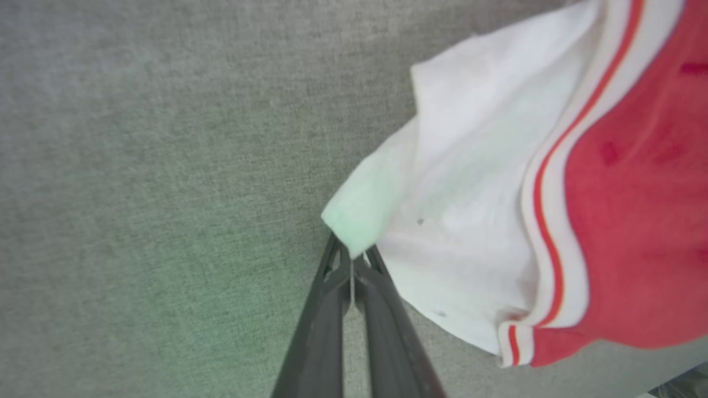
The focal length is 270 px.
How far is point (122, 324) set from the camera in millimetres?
96

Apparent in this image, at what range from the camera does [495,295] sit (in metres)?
0.117

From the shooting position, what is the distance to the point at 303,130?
9.6cm

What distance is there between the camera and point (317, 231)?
10.3 cm

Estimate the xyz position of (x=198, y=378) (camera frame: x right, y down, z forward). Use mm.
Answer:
(-62, 76, 107)

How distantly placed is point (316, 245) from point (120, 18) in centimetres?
9.8

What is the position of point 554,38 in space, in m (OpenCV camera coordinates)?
(0.072, -0.055, 0.093)

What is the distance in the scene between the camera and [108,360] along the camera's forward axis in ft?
0.321

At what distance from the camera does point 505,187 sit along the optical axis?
0.106 metres

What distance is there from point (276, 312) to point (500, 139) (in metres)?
0.109

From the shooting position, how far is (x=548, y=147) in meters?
0.103

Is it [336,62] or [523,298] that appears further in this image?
[523,298]

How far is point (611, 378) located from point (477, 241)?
0.179 meters

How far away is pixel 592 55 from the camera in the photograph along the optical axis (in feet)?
0.312

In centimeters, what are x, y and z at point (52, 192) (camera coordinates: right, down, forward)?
(-9.8, 0.0, 8.4)

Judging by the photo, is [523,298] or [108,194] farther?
[523,298]

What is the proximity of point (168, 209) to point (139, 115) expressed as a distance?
3.2 cm

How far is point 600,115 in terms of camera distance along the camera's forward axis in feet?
0.319

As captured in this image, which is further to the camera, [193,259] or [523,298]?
[523,298]

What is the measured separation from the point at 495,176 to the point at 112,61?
0.138m

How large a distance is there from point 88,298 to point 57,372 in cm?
3.7
